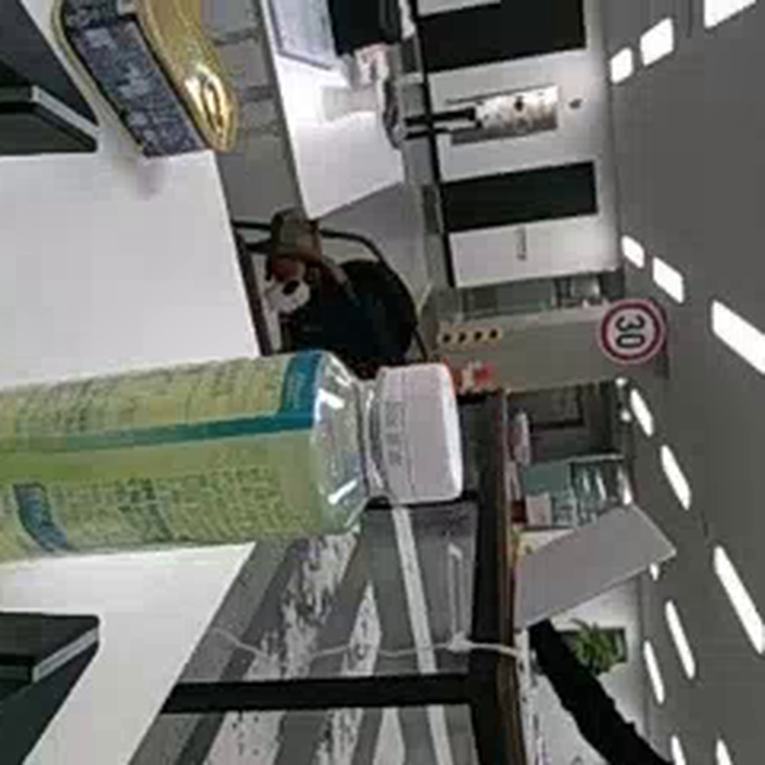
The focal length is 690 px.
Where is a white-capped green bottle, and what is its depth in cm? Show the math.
Location: (87, 463)
Edges: (144, 375), (160, 547)
Apparent size = √((160 − 144)² + (547 − 375)²) = 173 px
Real size ≈ 4.9 cm
Depth = focal length × real size ÷ apparent size = 690 × 4.9 ÷ 173 = 19.5 cm
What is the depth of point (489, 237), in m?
7.878
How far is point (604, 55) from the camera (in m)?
7.209
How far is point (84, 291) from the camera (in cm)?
33.8
